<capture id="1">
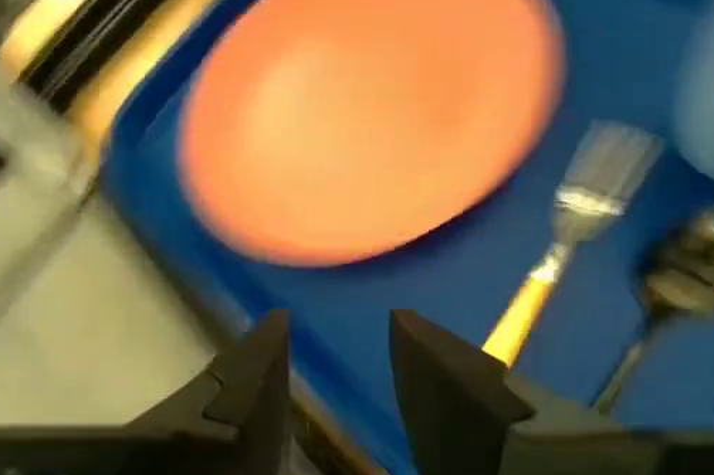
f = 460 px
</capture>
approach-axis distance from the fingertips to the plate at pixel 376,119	22.0 cm
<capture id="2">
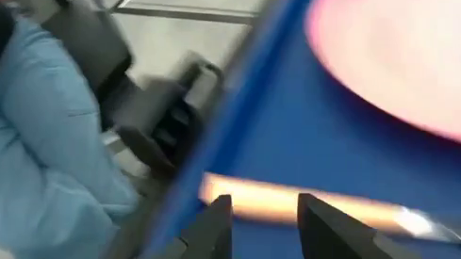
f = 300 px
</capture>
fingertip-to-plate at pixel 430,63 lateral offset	13.2 cm to the right
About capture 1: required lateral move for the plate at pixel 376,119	Right
